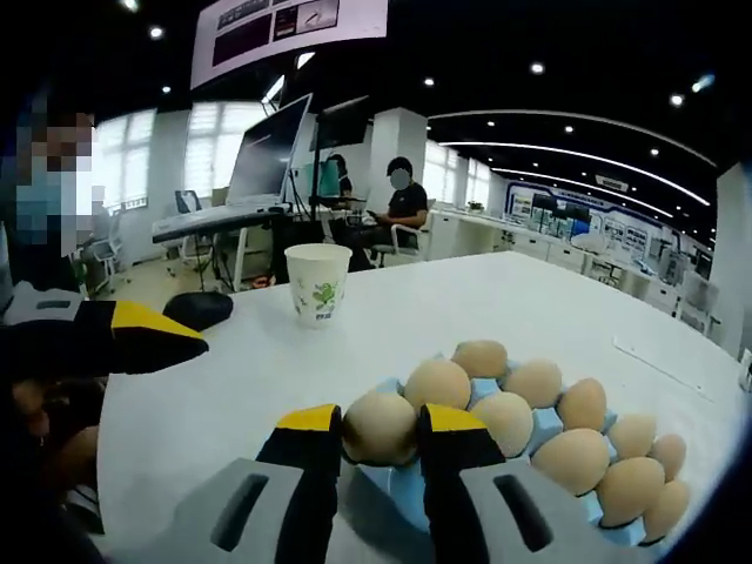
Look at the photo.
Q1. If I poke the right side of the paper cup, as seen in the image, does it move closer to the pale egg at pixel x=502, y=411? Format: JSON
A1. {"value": "no"}

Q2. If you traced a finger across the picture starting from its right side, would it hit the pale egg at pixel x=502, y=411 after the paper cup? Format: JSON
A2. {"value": "no"}

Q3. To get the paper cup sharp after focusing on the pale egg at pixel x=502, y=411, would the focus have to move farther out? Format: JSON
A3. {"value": "yes"}

